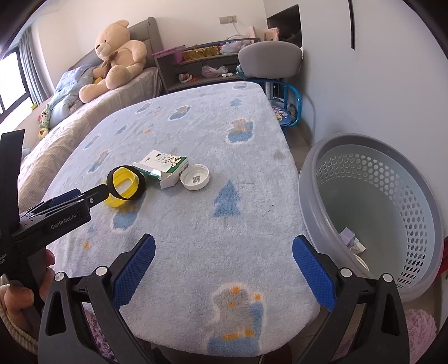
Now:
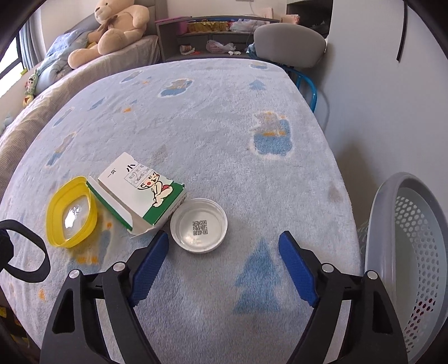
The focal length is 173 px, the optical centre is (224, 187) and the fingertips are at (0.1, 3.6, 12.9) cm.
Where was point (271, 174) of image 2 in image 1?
[236, 151]
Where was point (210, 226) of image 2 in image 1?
[201, 178]
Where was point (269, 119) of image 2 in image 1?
[240, 122]
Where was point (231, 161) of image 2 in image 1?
[214, 148]
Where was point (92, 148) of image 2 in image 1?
[127, 156]
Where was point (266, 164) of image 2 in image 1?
[234, 146]
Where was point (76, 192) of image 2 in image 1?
[121, 177]
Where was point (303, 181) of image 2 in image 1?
[256, 152]
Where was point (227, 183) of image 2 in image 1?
[211, 158]
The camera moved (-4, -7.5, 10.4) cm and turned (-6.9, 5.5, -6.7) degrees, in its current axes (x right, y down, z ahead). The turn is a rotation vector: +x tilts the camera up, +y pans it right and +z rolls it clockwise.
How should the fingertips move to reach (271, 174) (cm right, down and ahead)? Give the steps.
In image 1: (236, 151)
Lens distortion: small
Corrected for the turn = (236, 151) rotated by (6.9, -5.5, 6.7) degrees = (225, 130)
Shift in x = 225 - 271 = -46 px
Pixels from centre = 225 - 224 = 1 px
Depth = (focal length · move right - pixels from centre · move ahead) / shift = (173 · (-4) - 1 · 10.4) / (-46) = (-692 - 10.4) / (-46) = -702.4 / (-46) = 15.3 cm
Right of the camera ≈ 4.3 cm
Down from the camera ≈ -1.2 cm
Offset = (right, down, depth) - fingertips = (4.3, -1.2, 15.3) - (0.1, 3.6, 12.9) = (4.2, -4.8, 2.4) cm
Between the fingers? no
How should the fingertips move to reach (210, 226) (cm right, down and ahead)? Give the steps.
In image 1: (201, 178)
Lens distortion: small
Corrected for the turn = (201, 178) rotated by (6.9, -5.5, 6.7) degrees = (186, 153)
Shift in y = 153 - 226 = -73 px
Pixels from centre = 153 - 187 = -34 px
Depth = (focal length · move down - pixels from centre · move ahead) / shift = (173 · (-7.5) - (-34) · 10.4) / (-73) = (-1297.5 - (-353.6)) / (-73) = -943.9 / (-73) = 12.9 cm
Right of the camera = (x - centre x) · depth / focal length = (210 - 224) · 12.9 / 173 = -1.0 cm
Down from the camera = (y - centre y) · depth / focal length = (226 - 187) · 12.9 / 173 = 2.9 cm
Offset = (right, down, depth) - fingertips = (-1.0, 2.9, 12.9) - (0.1, 3.6, 12.9) = (-1.1, -0.7, 0.0) cm
Between the fingers? yes
